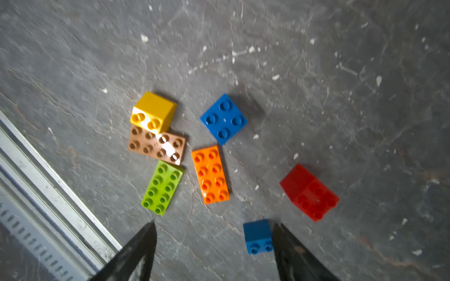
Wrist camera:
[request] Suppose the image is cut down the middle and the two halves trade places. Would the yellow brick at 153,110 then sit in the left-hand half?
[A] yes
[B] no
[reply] B
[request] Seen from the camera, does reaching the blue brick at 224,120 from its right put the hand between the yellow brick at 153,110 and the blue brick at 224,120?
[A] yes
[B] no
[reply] B
